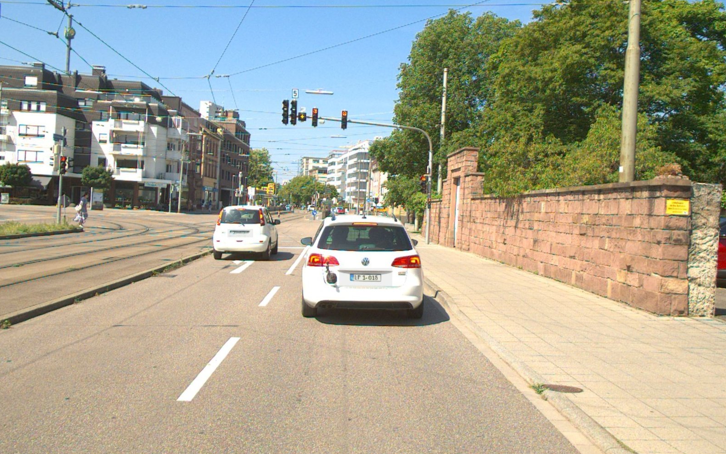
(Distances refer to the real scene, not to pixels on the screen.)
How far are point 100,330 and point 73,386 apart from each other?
2978mm

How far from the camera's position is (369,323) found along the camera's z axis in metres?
10.3

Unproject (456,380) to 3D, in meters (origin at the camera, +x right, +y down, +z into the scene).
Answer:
(0.87, 1.36, 6.91)

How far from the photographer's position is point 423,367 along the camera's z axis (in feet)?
24.5

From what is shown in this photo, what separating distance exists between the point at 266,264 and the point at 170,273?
354 centimetres

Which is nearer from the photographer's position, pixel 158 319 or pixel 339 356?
pixel 339 356

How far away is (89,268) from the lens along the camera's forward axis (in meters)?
16.7

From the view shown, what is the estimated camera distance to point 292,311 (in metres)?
11.5

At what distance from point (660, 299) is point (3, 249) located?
17.7 metres

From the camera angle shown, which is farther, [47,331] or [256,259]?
[256,259]

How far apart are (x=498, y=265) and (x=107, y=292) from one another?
11.1 meters

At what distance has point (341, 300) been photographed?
9.58 m

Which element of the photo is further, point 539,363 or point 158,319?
point 158,319

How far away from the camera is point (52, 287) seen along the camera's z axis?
1307cm

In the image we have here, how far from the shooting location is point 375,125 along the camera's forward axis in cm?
3517

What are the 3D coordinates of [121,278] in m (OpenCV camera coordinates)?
(-4.90, 1.00, 14.99)

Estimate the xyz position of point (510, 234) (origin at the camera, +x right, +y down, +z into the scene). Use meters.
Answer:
(4.19, 0.21, 21.07)

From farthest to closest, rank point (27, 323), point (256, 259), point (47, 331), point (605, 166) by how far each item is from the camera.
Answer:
point (256, 259), point (605, 166), point (27, 323), point (47, 331)

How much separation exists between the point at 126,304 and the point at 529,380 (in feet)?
24.1

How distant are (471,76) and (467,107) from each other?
9.51ft

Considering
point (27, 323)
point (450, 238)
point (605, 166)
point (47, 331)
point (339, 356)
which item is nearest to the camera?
point (339, 356)

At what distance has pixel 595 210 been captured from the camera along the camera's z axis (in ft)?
46.3

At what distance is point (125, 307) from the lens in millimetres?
11607
